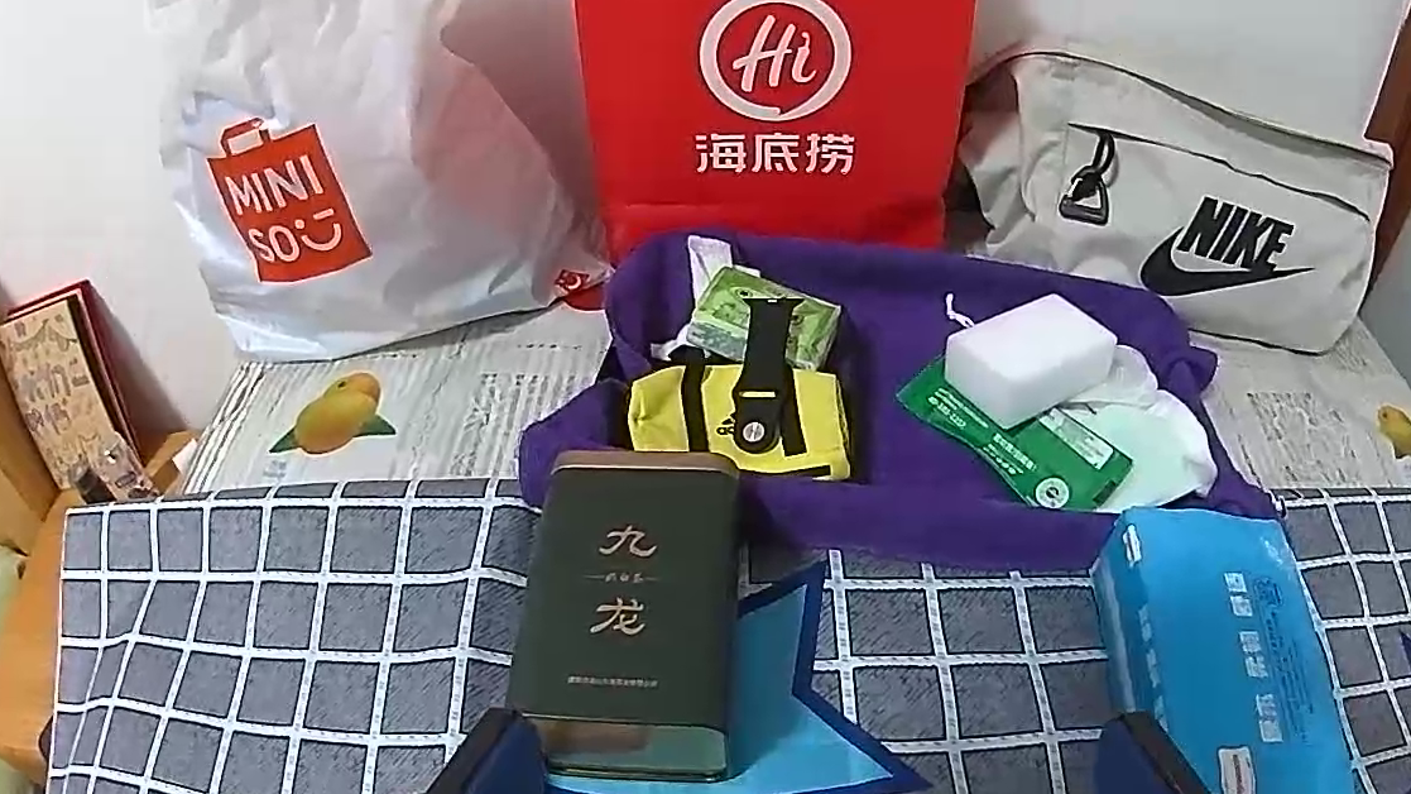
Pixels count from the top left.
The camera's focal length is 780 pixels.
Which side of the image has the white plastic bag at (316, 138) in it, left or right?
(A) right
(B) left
B
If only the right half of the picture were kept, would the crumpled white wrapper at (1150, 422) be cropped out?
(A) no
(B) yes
A
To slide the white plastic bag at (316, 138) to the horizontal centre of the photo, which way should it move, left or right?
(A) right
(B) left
A
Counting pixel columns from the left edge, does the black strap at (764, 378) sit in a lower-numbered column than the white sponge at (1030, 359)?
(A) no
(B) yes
B
